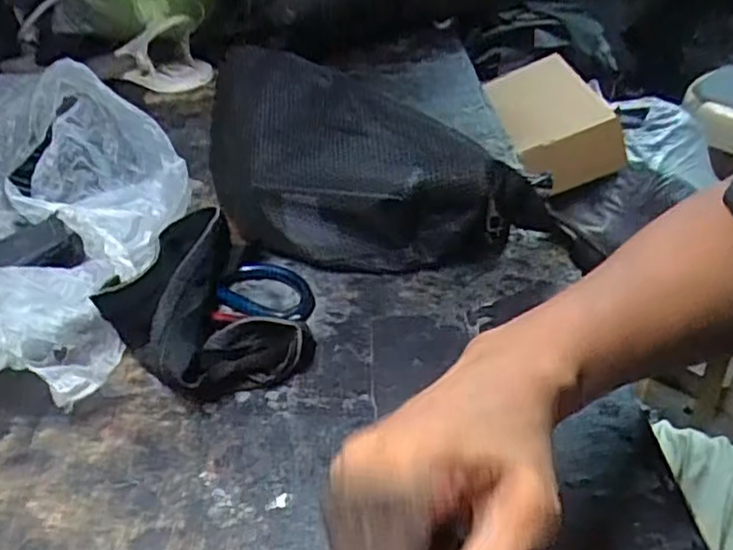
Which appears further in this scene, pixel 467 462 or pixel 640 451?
pixel 640 451

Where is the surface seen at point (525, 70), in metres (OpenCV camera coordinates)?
(0.246, -0.316, 1.033)

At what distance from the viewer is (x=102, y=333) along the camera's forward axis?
1.504 ft

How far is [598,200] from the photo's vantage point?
2.815ft

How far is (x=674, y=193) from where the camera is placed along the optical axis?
83.4cm

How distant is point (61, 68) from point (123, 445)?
1.170ft

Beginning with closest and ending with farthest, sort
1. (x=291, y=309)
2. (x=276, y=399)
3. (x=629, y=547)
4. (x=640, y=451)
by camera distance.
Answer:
(x=629, y=547)
(x=640, y=451)
(x=276, y=399)
(x=291, y=309)

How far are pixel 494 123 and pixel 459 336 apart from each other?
311mm

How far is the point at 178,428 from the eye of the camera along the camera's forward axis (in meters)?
0.395

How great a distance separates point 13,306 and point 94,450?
0.352 feet

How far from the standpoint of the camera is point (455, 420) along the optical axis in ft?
0.743

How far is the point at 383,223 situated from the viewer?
1.603 ft

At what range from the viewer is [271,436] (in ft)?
1.272

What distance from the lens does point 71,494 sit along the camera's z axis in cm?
36.4

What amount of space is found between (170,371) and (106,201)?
0.701 feet

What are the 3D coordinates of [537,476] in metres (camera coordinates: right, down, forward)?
(0.055, 0.065, 0.216)

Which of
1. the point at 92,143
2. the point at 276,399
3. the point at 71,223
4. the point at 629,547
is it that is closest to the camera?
the point at 629,547

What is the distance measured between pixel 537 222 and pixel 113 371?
0.319 metres

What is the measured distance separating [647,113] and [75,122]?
0.762 metres

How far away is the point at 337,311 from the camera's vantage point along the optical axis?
0.467m

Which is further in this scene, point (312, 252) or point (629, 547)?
point (312, 252)

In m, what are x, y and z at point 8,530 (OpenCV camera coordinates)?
(-0.187, 0.134, 0.350)

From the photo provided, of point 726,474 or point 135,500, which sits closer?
point 135,500
